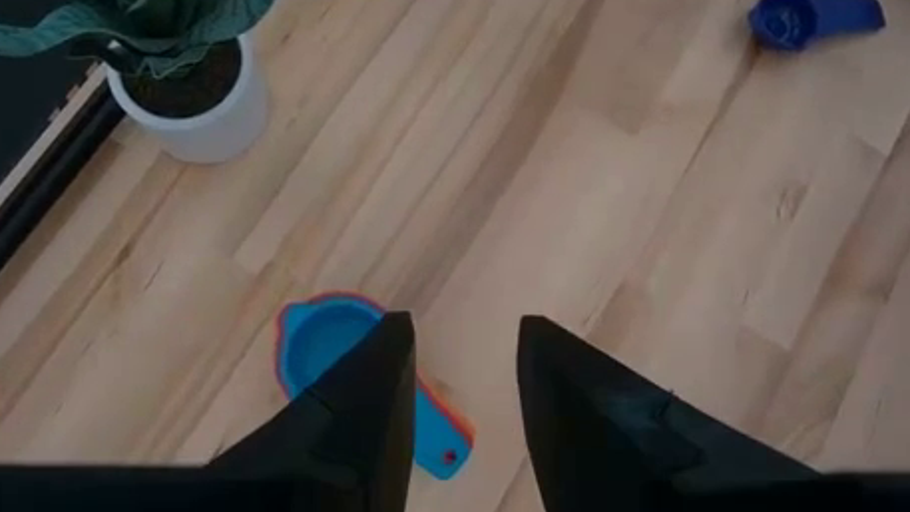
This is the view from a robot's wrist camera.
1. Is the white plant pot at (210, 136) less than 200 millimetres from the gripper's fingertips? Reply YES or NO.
NO
